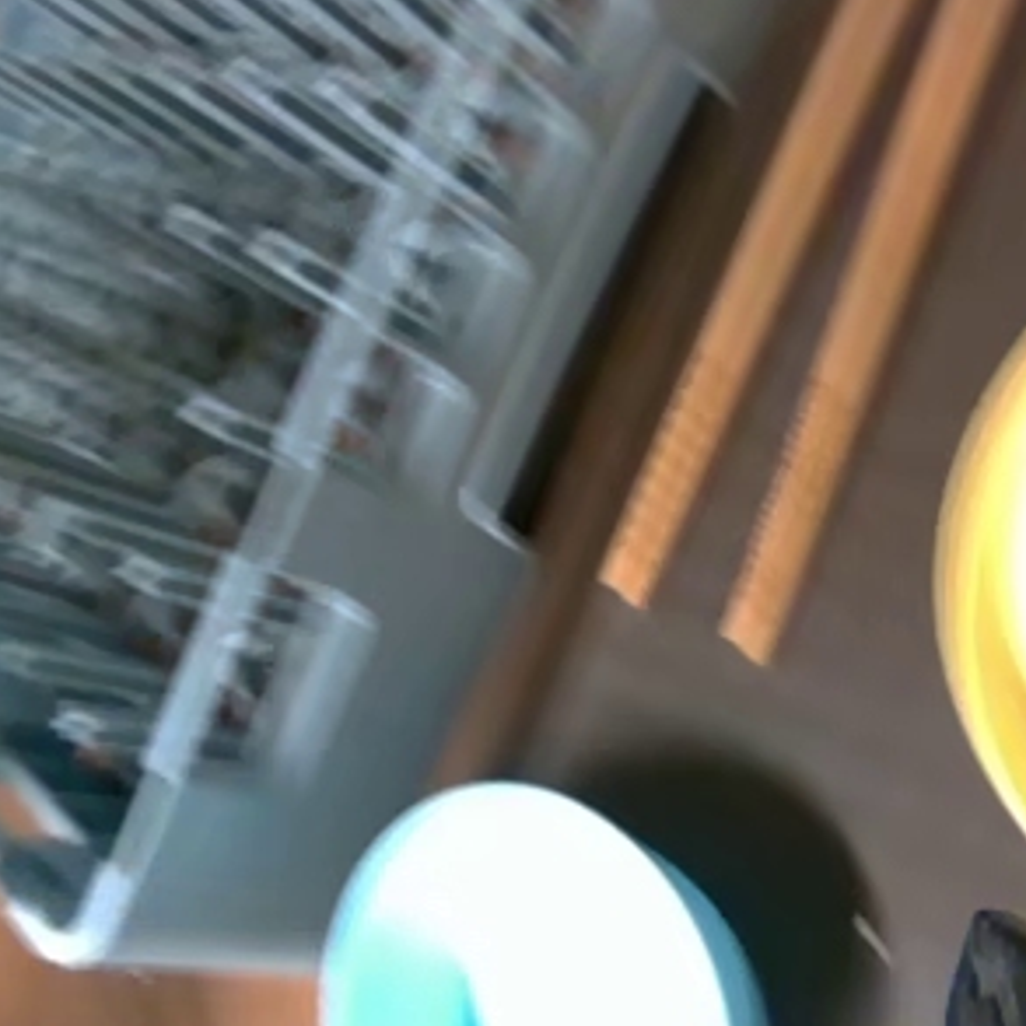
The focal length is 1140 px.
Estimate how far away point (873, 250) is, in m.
0.303
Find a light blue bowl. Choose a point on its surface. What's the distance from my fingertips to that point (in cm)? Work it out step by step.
Where the fingertips would meet: pixel (372, 1008), depth ≈ 9.5 cm
Light blue bowl: pixel (498, 873), depth ≈ 31.3 cm
Forward = object depth - fingertip depth = 31.3 - 9.5 = 21.8 cm
Right of the fingertips ≈ 3.4 cm
Down from the fingertips ≈ 4.3 cm
Total distance = √(forward² + right² + down²) = √(21.8² + 3.4² + 4.3²) = 22.5 cm
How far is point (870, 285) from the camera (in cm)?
30.2
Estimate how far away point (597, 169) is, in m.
0.324
